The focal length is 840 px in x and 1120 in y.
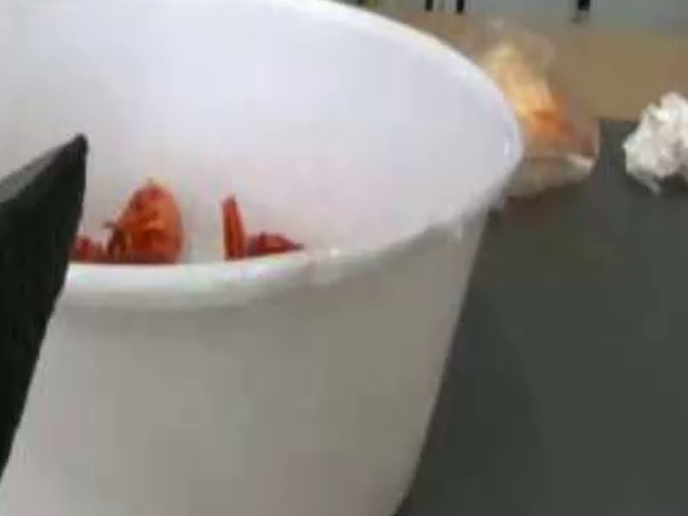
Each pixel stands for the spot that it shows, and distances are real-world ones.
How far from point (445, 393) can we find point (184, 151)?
132mm

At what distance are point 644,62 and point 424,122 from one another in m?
0.501

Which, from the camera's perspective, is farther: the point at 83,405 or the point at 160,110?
the point at 160,110

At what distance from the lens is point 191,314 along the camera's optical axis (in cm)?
17.6

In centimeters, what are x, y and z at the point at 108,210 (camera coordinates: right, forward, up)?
(-9.9, 34.9, 1.6)

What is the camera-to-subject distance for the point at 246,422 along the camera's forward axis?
197 millimetres

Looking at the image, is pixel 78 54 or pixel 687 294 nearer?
pixel 78 54

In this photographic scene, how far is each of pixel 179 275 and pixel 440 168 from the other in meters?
0.142

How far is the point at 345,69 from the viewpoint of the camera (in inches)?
13.14

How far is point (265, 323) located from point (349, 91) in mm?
161

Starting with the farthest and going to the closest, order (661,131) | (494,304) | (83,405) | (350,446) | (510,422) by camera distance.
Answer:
(661,131), (494,304), (510,422), (350,446), (83,405)

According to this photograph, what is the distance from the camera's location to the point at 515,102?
44.9cm

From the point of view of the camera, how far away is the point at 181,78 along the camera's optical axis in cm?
35.1

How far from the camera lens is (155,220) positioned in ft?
1.076

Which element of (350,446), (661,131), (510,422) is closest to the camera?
(350,446)

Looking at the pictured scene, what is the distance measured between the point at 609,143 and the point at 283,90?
29.4cm

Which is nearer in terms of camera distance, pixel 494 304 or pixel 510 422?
pixel 510 422

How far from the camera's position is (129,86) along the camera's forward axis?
34.9 centimetres

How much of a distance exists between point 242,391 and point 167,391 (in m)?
0.017

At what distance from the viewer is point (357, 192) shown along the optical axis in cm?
32.3

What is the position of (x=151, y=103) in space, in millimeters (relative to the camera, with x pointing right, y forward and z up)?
(-81, 351, 50)

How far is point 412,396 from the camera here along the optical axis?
0.235 metres

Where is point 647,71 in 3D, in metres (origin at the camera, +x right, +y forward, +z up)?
(0.264, 0.714, 0.122)
